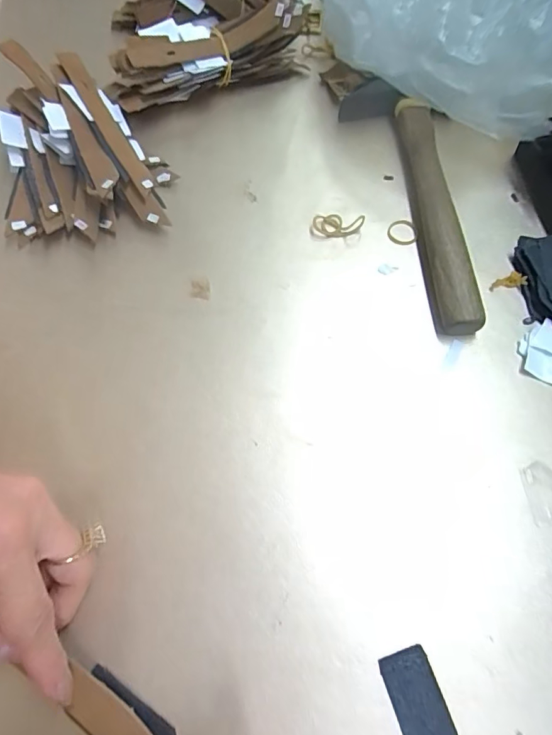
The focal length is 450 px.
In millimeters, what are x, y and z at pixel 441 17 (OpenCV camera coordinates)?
(97, -205, 261)

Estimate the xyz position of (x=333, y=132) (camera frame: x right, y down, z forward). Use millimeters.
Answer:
(44, -180, 341)

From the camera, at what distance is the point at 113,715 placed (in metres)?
0.196

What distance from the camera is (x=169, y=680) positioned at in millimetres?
207

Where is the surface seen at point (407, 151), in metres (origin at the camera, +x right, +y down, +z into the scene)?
(0.093, -0.153, 0.317)

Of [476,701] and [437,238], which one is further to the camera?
[437,238]

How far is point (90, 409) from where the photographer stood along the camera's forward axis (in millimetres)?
259

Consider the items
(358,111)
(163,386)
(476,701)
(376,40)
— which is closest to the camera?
(476,701)

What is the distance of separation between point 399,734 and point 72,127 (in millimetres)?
391

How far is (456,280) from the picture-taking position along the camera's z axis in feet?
0.880

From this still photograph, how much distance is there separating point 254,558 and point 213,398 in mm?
89

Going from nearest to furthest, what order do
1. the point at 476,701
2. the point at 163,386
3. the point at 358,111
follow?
1. the point at 476,701
2. the point at 163,386
3. the point at 358,111

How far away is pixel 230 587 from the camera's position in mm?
223

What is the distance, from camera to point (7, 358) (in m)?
0.269

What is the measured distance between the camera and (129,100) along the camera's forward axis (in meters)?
0.324

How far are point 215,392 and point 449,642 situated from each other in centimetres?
17.3

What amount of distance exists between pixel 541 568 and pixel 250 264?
0.239m

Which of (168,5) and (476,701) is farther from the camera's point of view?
(168,5)

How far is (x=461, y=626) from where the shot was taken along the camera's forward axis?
0.712 feet

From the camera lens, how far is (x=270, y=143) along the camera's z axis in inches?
13.17

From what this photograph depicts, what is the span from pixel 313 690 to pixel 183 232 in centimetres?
27.5

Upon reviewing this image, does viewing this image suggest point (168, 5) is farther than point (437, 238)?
Yes

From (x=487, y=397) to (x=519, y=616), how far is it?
11.3cm
